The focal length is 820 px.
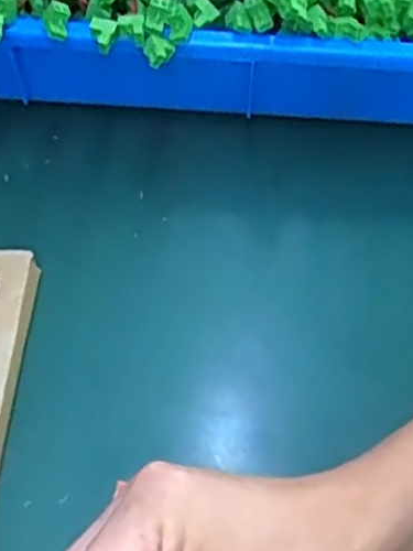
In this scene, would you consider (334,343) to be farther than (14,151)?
No

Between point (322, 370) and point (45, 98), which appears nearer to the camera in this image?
point (322, 370)

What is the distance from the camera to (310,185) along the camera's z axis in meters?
0.51

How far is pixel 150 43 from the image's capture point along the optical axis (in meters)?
0.46

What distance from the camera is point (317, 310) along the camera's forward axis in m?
0.47

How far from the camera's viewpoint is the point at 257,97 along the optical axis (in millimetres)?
516

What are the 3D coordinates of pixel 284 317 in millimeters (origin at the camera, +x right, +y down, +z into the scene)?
(44, 23, 461)

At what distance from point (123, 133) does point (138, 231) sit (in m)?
0.08

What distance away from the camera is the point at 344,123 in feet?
1.74

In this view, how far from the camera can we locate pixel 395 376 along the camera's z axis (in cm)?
44.9

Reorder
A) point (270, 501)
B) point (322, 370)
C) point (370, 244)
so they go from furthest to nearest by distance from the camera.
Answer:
point (370, 244) > point (322, 370) > point (270, 501)

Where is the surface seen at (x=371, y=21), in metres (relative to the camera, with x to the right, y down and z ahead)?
(0.097, -0.149, 0.471)

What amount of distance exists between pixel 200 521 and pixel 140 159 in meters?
0.27

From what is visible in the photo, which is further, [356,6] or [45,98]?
[45,98]

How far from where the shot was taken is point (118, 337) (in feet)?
1.47

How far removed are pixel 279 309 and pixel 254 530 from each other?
0.578ft

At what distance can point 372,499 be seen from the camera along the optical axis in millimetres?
330

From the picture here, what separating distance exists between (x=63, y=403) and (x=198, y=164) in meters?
0.17

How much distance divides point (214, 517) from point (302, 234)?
0.743ft

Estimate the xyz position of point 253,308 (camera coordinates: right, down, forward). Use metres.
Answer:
(0.027, 0.018, 0.463)

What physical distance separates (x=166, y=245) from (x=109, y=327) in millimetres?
63

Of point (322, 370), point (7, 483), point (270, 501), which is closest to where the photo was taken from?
point (270, 501)

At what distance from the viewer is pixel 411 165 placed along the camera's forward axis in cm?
51.6
